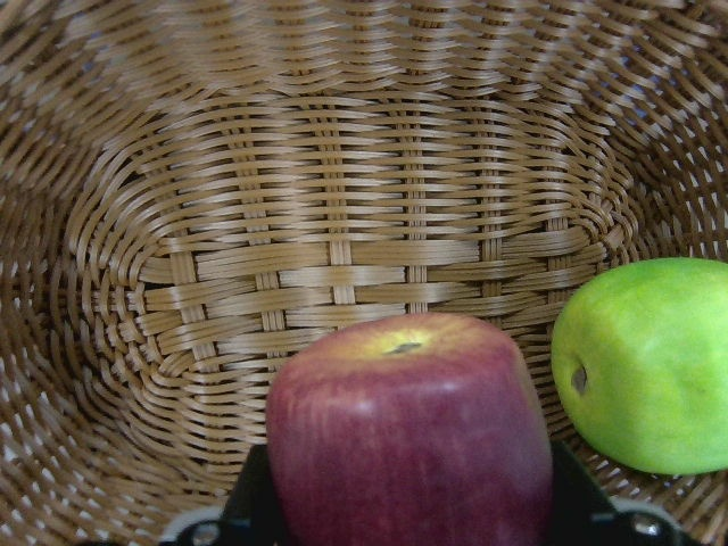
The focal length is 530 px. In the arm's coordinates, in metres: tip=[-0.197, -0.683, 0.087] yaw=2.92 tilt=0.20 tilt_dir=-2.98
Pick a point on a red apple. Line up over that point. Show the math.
Red apple: at (410, 445)
Where the gripper would land: (405, 463)
Error right in the image ≈ -0.007 m
Error up in the image ≈ 0.019 m
Image right, in the arm's axes = (cos(yaw), sin(yaw)) = (cos(2.92), sin(2.92)) = (-0.976, 0.220)
Image up, in the arm's axes = (-sin(yaw), cos(yaw)) = (-0.220, -0.976)
Move = error right × image right + error up × image up = -0.007 × (-0.976, 0.220) + 0.019 × (-0.220, -0.976) = (0.003, -0.020) m
Goal = tip + move = (-0.197, -0.683) + (0.003, -0.020) = (-0.194, -0.703) m
Length of the move = √(0.003² + (-0.020)²) = 0.02022 m
Lined up already (within 0.02 m)? 0.02022 ≥ 0.02, so no
